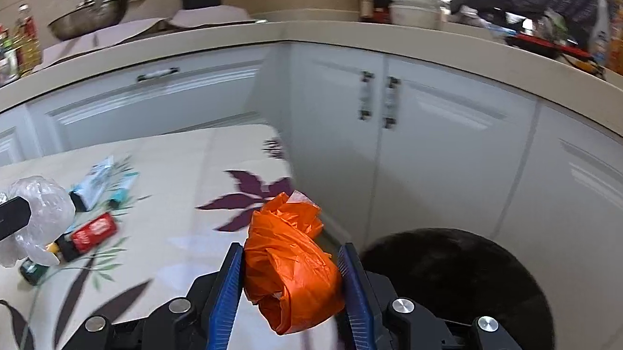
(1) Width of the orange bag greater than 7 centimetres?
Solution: No.
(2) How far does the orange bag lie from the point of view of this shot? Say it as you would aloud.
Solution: Nine centimetres.
